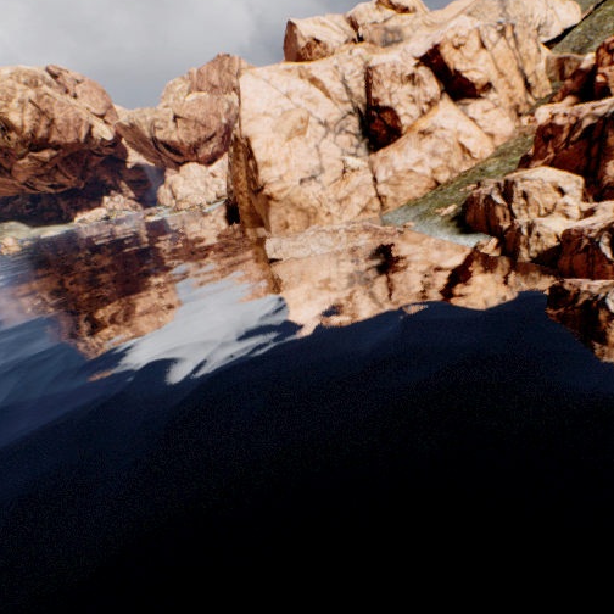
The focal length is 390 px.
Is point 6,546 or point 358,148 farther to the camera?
point 358,148

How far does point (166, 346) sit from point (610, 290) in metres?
21.7

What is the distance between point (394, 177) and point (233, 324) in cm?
3253

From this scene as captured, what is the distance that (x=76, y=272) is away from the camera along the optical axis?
50622mm

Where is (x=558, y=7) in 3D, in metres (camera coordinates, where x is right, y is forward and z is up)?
(44.48, 69.75, 52.43)

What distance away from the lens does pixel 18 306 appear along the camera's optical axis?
1531 inches

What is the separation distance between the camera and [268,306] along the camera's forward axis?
25.4 meters

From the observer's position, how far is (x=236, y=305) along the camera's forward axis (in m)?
26.9

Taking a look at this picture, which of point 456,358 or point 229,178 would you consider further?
point 229,178

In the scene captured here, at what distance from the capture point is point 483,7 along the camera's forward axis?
2099 inches

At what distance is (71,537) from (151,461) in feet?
9.80

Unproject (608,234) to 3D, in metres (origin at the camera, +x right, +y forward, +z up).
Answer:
(14.66, 18.33, 3.49)

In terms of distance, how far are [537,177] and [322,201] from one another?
26.7 meters

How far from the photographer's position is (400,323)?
19.4 m

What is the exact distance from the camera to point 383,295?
77.1 ft

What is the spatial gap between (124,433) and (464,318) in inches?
618

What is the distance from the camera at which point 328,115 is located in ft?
184

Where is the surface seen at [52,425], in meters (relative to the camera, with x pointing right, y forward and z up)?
(-10.62, 16.76, -5.04)

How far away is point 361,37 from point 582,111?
43099 millimetres

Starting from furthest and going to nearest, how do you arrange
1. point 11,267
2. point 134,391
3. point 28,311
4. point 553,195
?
point 11,267
point 28,311
point 553,195
point 134,391

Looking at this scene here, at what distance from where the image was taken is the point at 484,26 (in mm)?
51502

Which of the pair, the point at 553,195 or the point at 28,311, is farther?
the point at 28,311

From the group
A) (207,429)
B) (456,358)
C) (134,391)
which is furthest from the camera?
(134,391)
